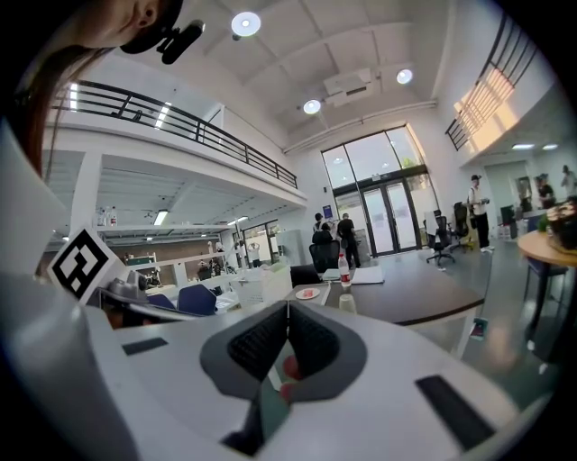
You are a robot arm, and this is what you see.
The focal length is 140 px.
the cup at column 347, row 303 camera distance (metres):
0.5
dist point column 416, row 223 to the cup at column 347, row 303 (metres):
4.7
point column 239, row 175/point column 270, row 144 closer to camera:
point column 239, row 175
point column 416, row 223 depth value (metres):
3.4
